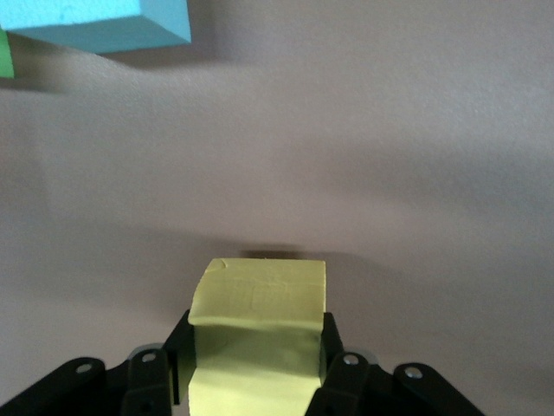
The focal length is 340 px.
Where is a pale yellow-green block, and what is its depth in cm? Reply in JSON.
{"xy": [256, 315], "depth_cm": 14.3}
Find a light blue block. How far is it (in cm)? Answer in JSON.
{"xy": [100, 26], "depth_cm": 14.0}
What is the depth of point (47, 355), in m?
0.26
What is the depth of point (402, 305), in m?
0.22
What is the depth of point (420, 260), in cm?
21.0
